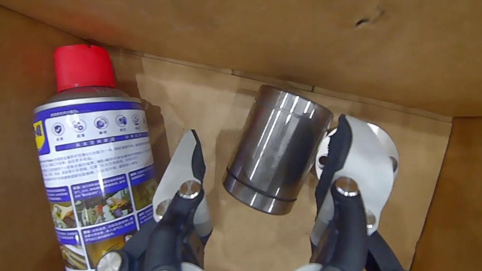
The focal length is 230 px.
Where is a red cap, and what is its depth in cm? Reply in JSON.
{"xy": [78, 64], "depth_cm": 13.9}
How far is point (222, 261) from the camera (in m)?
0.192
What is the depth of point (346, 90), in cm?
15.7
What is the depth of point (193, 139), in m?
0.112
